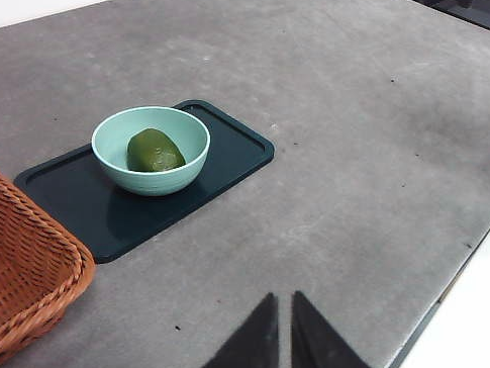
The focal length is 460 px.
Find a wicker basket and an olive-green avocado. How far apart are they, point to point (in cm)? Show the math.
Wicker basket: at (5, 276), depth ~ 40.4 cm
Olive-green avocado: at (156, 151), depth ~ 49.4 cm
Difference across the image ~ 15.9 cm
Depth difference = 49.4 - 40.4 = 9.0 cm
Distance = sqrt(difference across the image**2 + depth difference**2) = sqrt(15.9**2 + 9.0**2) = 18.3 cm
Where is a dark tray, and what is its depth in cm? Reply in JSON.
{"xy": [86, 205], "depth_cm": 48.8}
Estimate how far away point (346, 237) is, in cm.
49.5
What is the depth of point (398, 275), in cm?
46.5
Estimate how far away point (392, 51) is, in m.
0.852
